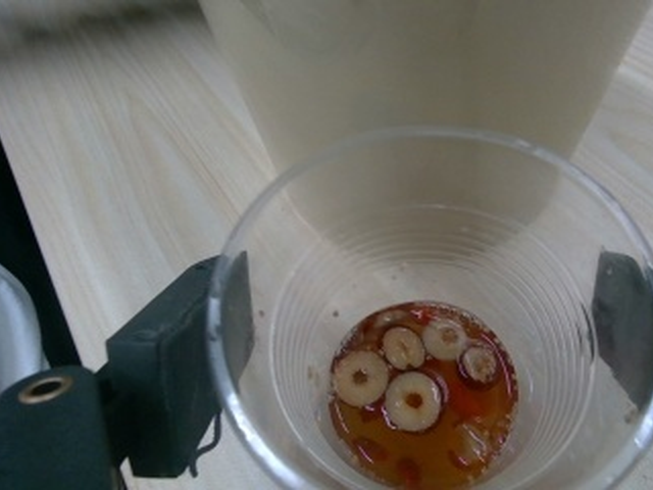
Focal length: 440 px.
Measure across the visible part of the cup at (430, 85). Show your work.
Actual span ≈ 11.9 cm
Edges: (239, 85), (605, 85)
Apparent span = 605 - 239 = 366 px
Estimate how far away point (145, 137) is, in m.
0.228
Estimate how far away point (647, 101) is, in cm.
22.1
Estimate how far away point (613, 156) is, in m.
0.204
